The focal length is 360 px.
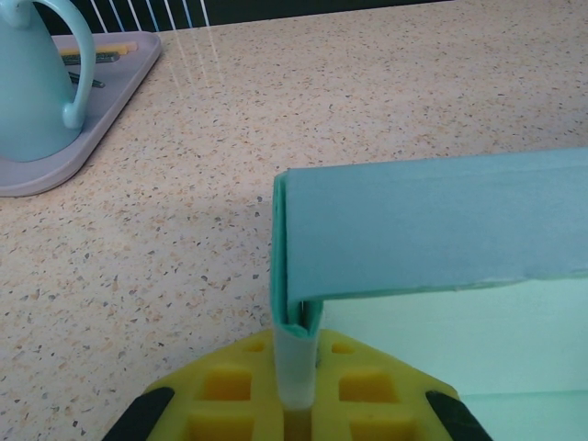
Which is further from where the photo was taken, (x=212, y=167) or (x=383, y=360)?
(x=212, y=167)

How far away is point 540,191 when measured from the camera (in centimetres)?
6.1

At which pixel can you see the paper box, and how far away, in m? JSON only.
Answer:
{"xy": [433, 231], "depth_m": 0.057}

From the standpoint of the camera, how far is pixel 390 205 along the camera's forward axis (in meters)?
0.062

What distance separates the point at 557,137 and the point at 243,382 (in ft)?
0.815

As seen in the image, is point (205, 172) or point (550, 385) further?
point (205, 172)

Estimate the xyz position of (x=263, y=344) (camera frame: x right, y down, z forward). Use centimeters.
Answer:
(-0.7, 2.8, 8.0)

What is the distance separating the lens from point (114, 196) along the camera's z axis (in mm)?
221

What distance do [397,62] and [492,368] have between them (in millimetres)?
257

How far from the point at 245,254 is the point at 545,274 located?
0.488 ft

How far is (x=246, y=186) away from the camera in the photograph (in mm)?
217

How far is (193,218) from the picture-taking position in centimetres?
20.4

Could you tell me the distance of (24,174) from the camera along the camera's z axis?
23.7 centimetres

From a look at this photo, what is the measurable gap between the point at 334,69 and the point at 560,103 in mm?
167

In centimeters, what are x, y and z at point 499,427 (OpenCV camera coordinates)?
(7.2, 7.3, 12.5)

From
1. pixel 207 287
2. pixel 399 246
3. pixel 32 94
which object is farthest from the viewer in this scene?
pixel 32 94

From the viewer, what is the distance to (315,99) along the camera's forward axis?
27.3 cm

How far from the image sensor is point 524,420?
12.5cm
